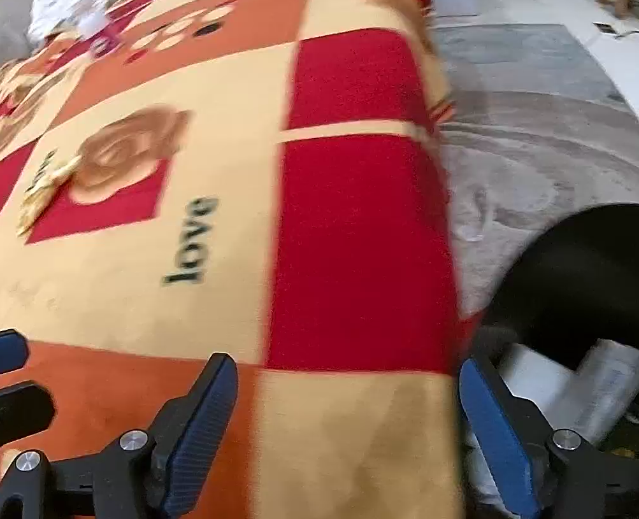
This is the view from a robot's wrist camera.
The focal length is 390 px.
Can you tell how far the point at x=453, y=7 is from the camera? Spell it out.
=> One hundred twenty-one centimetres.
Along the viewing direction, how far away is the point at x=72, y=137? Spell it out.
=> Thirty-six centimetres.
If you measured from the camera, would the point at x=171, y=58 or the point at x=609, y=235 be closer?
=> The point at x=609, y=235.
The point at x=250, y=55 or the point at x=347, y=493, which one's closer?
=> The point at x=347, y=493.
